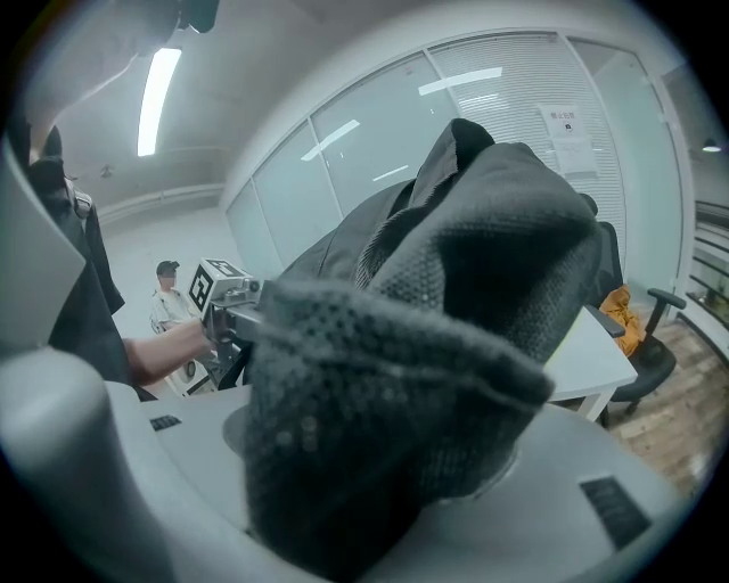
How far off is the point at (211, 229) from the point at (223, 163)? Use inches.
About 42.0 inches.
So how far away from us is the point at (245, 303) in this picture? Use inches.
Its depth is about 9.0 inches.
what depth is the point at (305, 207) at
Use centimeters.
Close to 152.0 centimeters.
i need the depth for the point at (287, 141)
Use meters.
About 1.313 meters.
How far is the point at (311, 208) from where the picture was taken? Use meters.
Its depth is about 1.497 meters.
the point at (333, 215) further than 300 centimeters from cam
no
